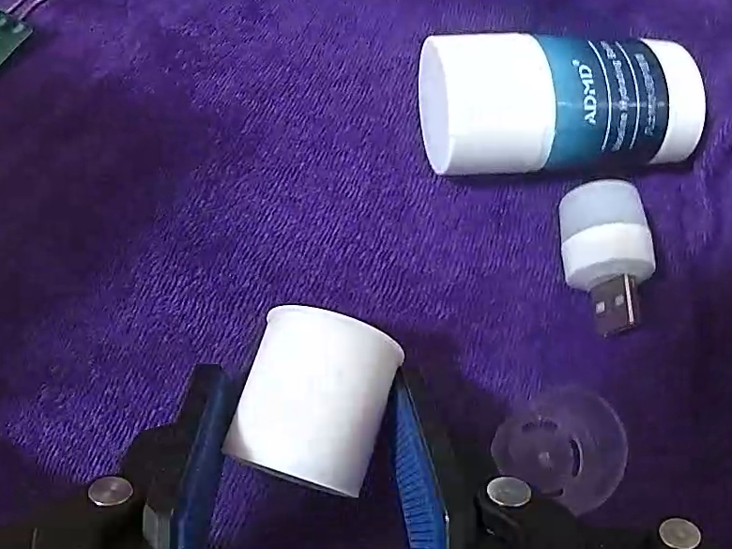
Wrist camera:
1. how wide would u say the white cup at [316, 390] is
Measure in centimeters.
2.6 centimetres
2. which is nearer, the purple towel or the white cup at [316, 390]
The white cup, it seems.
